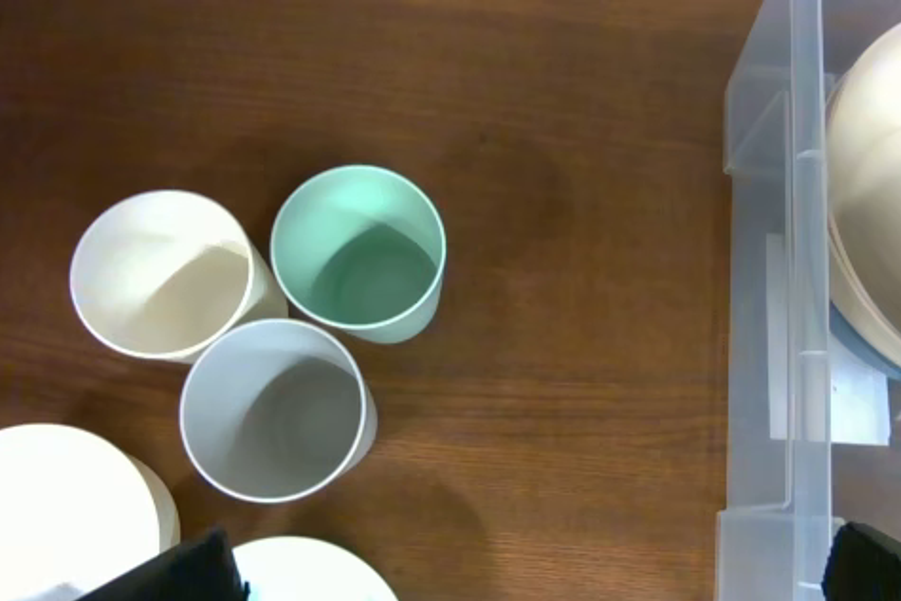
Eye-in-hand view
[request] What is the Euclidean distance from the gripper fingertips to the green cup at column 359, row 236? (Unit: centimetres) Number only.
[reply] 27.9
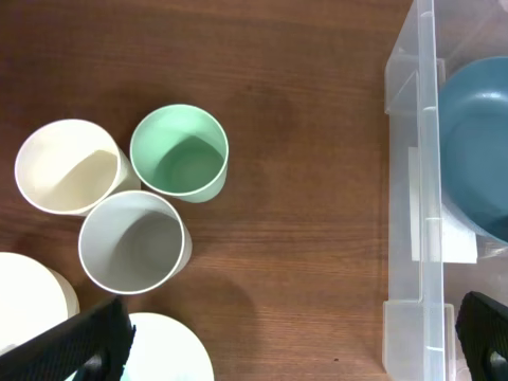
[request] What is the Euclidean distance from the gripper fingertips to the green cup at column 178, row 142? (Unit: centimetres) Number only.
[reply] 27.6
